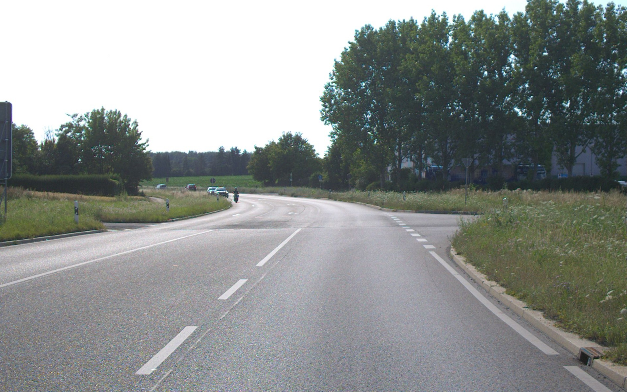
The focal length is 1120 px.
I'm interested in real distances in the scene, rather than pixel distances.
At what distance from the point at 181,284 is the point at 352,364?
7.99 m

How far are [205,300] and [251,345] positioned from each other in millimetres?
4314

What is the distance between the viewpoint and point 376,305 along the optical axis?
47.4 feet

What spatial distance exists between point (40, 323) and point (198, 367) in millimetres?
3521

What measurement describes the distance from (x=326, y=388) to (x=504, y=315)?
5397mm

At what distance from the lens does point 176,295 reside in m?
15.5

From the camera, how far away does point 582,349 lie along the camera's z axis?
33.5 feet

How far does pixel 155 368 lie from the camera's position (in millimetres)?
9355

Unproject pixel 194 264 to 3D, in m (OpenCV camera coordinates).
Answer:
(-2.24, 1.37, 21.46)

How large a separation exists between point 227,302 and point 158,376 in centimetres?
557

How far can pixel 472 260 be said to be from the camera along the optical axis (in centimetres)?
2155

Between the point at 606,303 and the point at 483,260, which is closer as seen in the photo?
the point at 606,303

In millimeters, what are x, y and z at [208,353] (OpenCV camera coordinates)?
(-937, 1467, 10211)

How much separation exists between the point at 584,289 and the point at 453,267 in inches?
301

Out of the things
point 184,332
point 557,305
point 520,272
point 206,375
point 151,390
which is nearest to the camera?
point 151,390

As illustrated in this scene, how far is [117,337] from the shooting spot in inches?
444

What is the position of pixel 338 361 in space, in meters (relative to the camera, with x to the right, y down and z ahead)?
(0.24, 1.48, 9.84)

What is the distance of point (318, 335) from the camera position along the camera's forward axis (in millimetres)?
11456

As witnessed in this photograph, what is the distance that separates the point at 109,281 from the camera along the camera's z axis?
17.7m

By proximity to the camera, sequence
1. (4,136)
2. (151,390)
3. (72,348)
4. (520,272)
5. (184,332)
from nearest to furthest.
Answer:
(151,390) → (72,348) → (184,332) → (520,272) → (4,136)

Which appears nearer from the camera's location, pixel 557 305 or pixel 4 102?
pixel 557 305

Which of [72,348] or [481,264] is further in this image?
[481,264]

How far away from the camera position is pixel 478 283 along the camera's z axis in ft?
58.1
